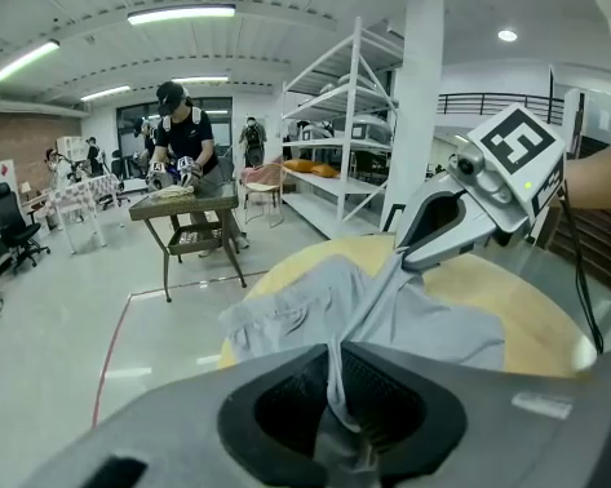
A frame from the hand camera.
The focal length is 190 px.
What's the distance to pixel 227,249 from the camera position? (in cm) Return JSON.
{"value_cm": 127.8}
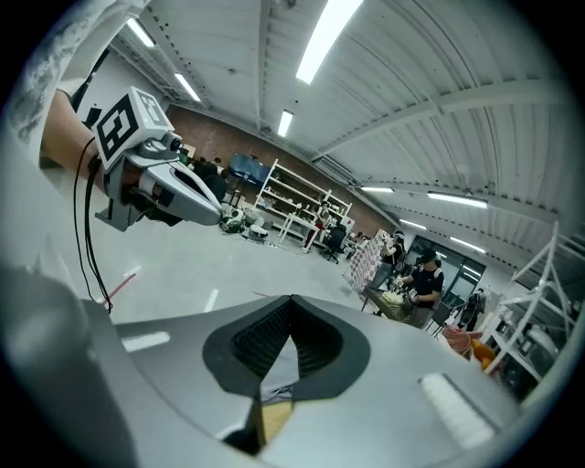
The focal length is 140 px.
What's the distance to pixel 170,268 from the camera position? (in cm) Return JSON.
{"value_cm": 112.1}
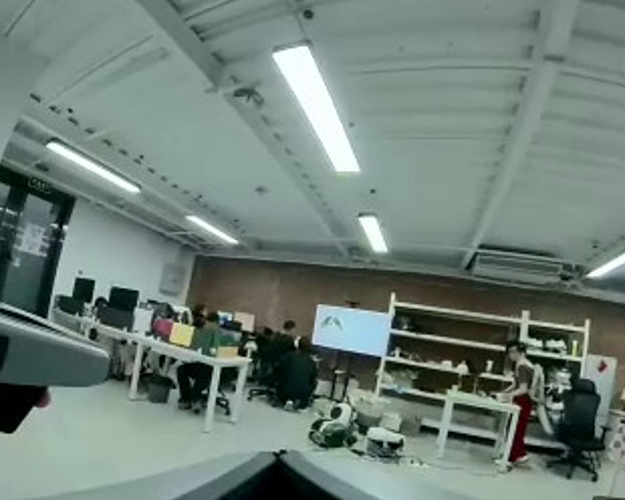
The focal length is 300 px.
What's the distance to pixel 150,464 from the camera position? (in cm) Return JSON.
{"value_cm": 173.8}
